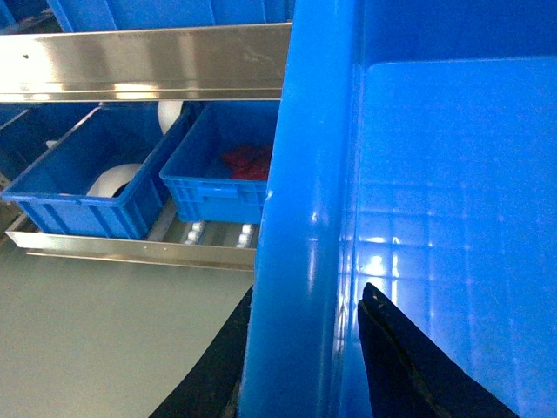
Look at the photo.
As the crow flies, the point at (154, 119) to the box at (452, 219) is 1.124 metres.
From the camera's viewpoint, the farther of the point at (154, 119) and the box at (452, 219) is the point at (154, 119).
Between the point at (174, 200) and the point at (447, 374), the one lying at greater depth is the point at (174, 200).
